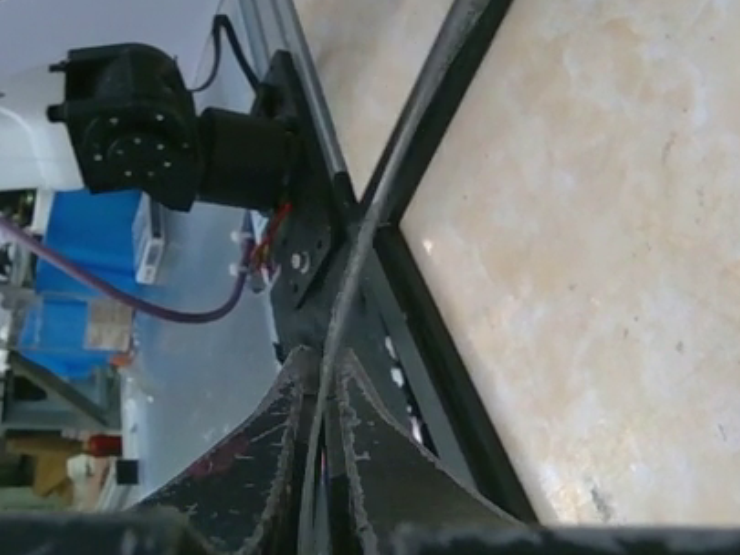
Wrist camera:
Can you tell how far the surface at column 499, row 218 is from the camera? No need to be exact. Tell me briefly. 330 millimeters.
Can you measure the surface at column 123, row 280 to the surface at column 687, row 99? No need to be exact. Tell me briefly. approx 762 millimeters
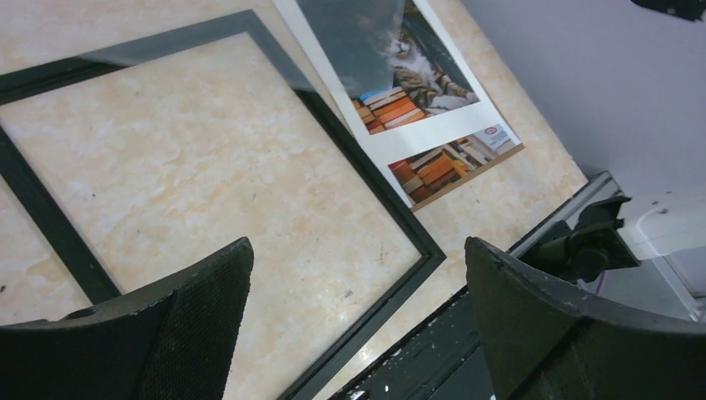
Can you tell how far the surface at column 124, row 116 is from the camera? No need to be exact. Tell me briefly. 394 millimeters.
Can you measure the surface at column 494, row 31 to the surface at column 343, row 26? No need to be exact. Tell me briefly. approx 384 millimeters
